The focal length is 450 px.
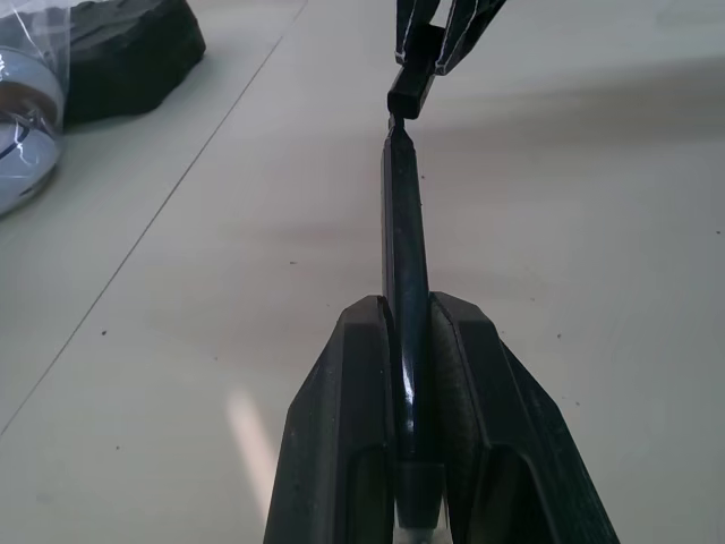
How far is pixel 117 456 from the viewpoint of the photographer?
0.19m

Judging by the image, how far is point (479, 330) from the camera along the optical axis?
0.07 m

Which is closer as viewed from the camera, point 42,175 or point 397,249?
point 397,249

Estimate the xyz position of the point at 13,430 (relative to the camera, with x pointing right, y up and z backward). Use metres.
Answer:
(-0.170, -0.075, -0.214)

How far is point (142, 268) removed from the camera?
0.27 m

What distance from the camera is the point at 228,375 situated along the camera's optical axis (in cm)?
20.6

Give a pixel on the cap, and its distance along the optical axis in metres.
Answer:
(410, 83), 0.133 metres

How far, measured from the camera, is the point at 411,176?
0.12 meters

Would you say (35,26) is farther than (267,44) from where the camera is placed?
No

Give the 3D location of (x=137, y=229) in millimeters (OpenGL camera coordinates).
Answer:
(-152, 31, -299)

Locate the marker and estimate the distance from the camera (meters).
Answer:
(404, 244), 0.101 meters

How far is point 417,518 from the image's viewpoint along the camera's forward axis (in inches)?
2.91

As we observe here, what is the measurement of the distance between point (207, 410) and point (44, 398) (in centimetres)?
9.6

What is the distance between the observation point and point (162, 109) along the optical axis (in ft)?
1.35

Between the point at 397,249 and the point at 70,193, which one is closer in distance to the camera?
the point at 397,249

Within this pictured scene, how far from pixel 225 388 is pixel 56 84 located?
32.1 cm

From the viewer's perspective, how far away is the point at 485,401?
62 mm

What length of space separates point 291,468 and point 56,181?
406 millimetres

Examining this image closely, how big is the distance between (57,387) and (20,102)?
0.836 feet
